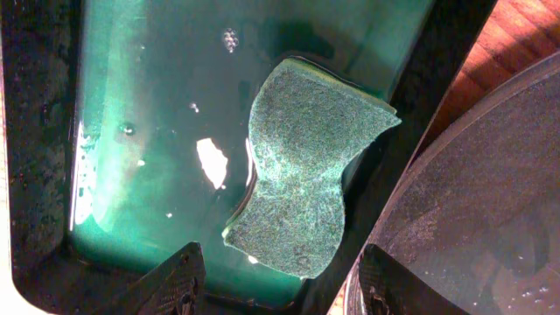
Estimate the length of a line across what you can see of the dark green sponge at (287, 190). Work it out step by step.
Real size ~ 11.3 cm
Edge pixels: (254, 258), (342, 81)
Size in the image = sqrt((342 - 254)**2 + (258 - 81)**2) = 198 px
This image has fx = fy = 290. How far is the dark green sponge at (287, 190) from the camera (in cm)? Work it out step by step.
Distance from the camera = focal length * real size / size in the image = 290 * 11.3 / 198 = 16.6 cm
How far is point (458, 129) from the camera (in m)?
0.167
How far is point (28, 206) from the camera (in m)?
0.152
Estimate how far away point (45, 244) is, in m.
0.175
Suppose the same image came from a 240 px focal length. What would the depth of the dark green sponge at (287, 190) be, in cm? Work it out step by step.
Distance from the camera = focal length * real size / size in the image = 240 * 11.3 / 198 = 13.7 cm
